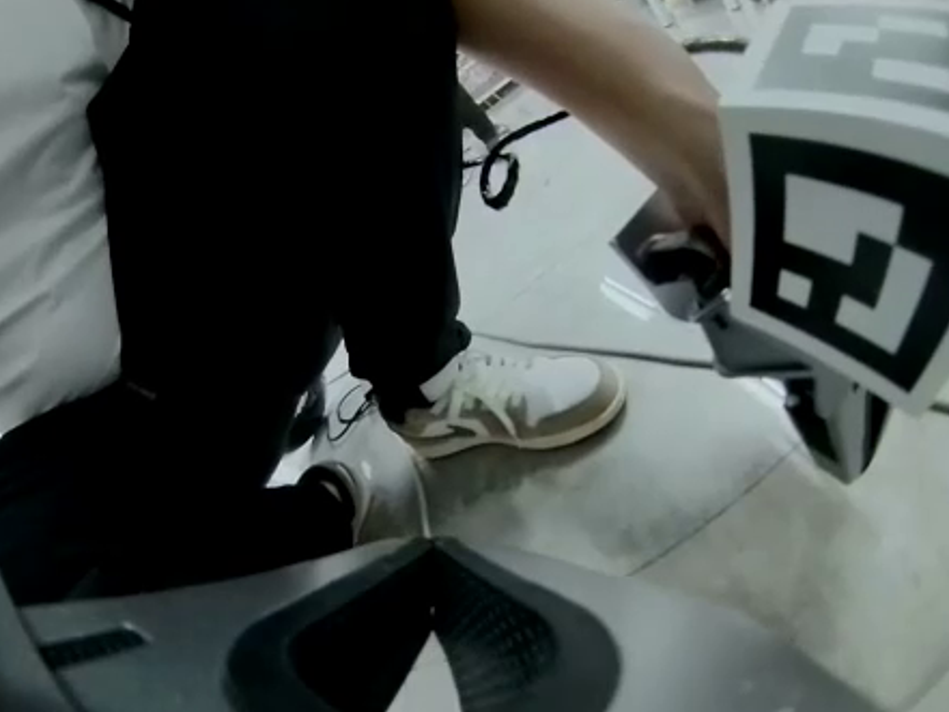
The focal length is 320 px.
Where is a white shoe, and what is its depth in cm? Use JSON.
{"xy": [532, 403], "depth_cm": 29.1}
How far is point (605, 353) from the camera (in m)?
0.32
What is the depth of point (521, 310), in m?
0.47
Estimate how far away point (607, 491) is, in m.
0.24
